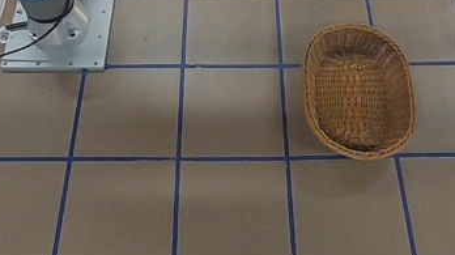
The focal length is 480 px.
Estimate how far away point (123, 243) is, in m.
0.976
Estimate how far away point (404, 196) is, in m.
1.017
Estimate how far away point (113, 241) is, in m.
0.978
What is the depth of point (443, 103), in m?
1.124
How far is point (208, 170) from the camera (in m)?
1.054
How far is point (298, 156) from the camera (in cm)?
106.4
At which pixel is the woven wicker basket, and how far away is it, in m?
(358, 79), 1.141 m
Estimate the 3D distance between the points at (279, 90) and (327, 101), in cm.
11.6
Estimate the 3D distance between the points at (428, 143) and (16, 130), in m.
0.935
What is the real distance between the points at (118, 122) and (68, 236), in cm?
26.9
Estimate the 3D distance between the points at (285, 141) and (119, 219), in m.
0.396
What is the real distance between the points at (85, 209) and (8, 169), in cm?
20.4
